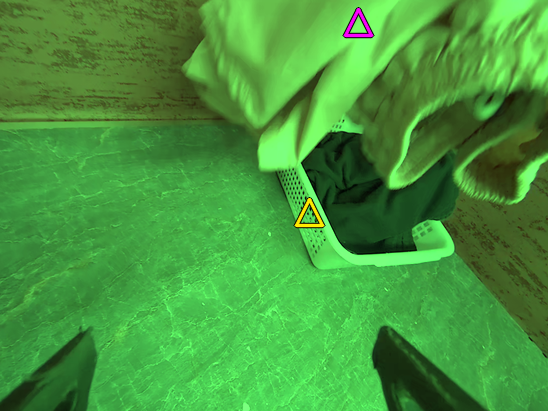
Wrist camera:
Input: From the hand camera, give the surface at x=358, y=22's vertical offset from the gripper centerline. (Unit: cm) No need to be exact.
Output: Up: 9 centimeters
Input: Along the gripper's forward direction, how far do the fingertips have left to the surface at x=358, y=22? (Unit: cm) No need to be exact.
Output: About 18 centimeters
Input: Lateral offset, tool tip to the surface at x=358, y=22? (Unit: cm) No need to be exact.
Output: Right: 10 centimeters
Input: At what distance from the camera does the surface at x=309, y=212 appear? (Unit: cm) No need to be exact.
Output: About 47 centimeters
